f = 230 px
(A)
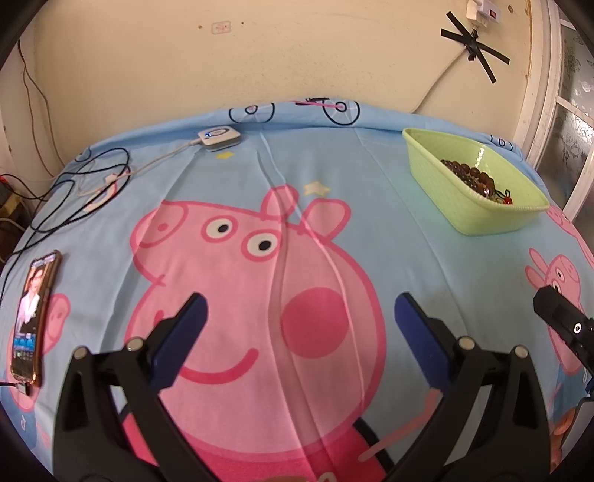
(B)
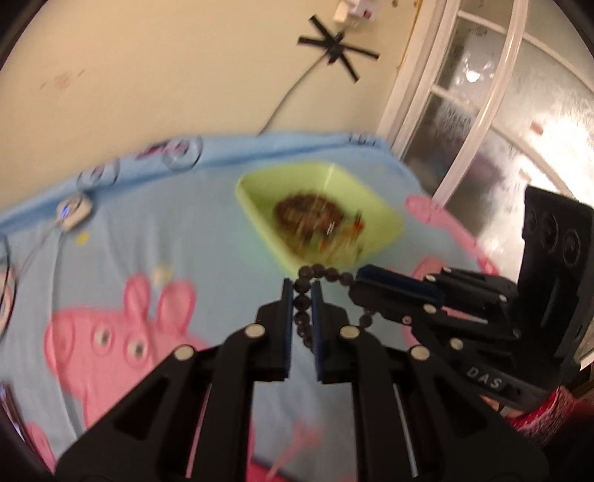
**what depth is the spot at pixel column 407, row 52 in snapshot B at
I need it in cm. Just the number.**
41

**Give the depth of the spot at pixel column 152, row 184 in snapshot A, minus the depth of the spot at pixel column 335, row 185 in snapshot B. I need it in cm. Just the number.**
-10

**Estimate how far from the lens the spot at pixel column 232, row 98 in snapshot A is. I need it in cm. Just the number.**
35

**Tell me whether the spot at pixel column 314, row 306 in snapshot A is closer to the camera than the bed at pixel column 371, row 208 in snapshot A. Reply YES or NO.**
YES

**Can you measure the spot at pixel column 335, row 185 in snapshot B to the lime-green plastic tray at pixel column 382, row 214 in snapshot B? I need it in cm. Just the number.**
9

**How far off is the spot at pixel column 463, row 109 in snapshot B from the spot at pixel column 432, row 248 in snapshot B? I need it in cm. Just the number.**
40

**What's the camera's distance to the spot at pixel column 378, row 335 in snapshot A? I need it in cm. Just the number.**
12

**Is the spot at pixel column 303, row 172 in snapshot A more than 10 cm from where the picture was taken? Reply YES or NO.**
YES

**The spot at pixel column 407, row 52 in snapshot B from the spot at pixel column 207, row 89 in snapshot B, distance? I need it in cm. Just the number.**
52

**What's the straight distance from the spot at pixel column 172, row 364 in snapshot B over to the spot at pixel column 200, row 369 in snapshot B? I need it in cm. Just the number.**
1

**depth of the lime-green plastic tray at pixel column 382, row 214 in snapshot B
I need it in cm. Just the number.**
30

